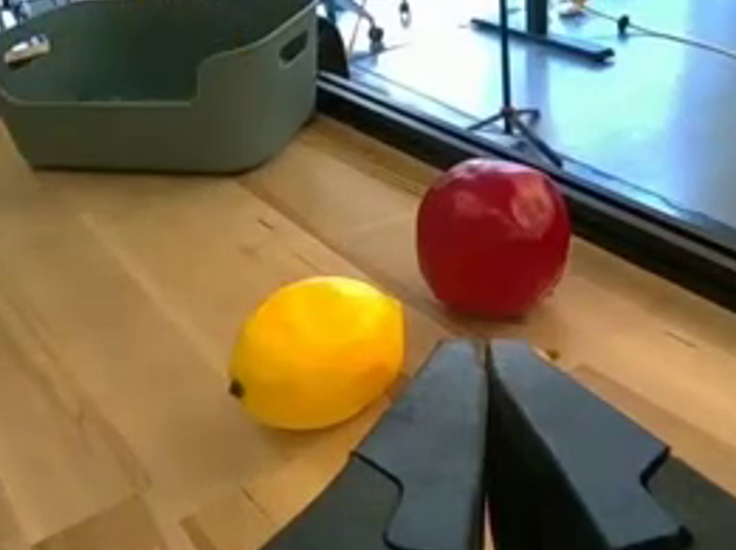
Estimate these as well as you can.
Q: check: width of the red fruit near (494, 232) < 5 cm?
A: nope
Q: Which of the red fruit near (494, 232) and the yellow fruit near (320, 345) is at the front, depth-wise?
A: yellow fruit
Q: Give me the direct distance from the yellow fruit near (320, 345) to the red fruit near (494, 232). Use cm. Round it.
A: 9
Q: How much jaw opening does the yellow fruit near (320, 345) require (cm)? Round it.
A: 6
